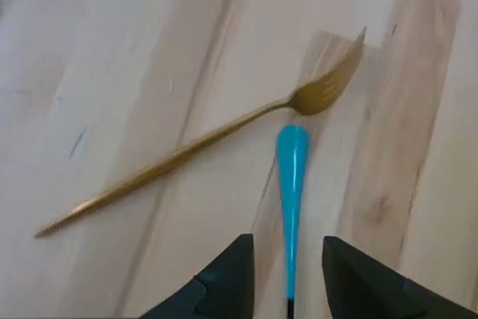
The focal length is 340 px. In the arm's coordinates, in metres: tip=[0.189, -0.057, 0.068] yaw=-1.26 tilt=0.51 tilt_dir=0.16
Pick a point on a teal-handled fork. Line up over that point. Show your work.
Teal-handled fork: pixel (290, 225)
Going straight down, the gripper lands at: (266, 247)
Gap right in the image ~ 0.013 m
Gap up in the image ~ 0.012 m
Image right, in the arm's axes = (cos(yaw), sin(yaw)) = (cos(-1.26), sin(-1.26)) = (0.306, -0.952)
Image up, in the arm's axes = (-sin(yaw), cos(yaw)) = (0.952, 0.306)
Move = gap right * image right + gap up * image up = 0.013 * (0.306, -0.952) + 0.012 * (0.952, 0.306) = (0.015, -0.009) m
Goal = tip + move = (0.189, -0.057) + (0.015, -0.009) = (0.204, -0.066) m
Distance to move = sqrt(0.015**2 + (-0.009)**2) = 0.017 m
Lined up already (within 0.02 m)? 0.017 < 0.02, so yes
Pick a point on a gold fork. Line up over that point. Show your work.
Gold fork: pixel (202, 144)
Going straight down, the gripper lands at: (266, 247)
Gap right in the image ~ -0.036 m
Gap up in the image ~ 0.058 m
Image right, in the arm's axes = (cos(yaw), sin(yaw)) = (cos(-1.26), sin(-1.26)) = (0.306, -0.952)
Image up, in the arm's axes = (-sin(yaw), cos(yaw)) = (0.952, 0.306)
Move = gap right * image right + gap up * image up = -0.036 * (0.306, -0.952) + 0.058 * (0.952, 0.306) = (0.044, 0.052) m
Goal = tip + move = (0.189, -0.057) + (0.044, 0.052) = (0.233, -0.005) m
Distance to move = sqrt(0.044**2 + 0.052**2) = 0.068 m
Lined up already (within 0.02 m)? 0.068 >= 0.02, so no
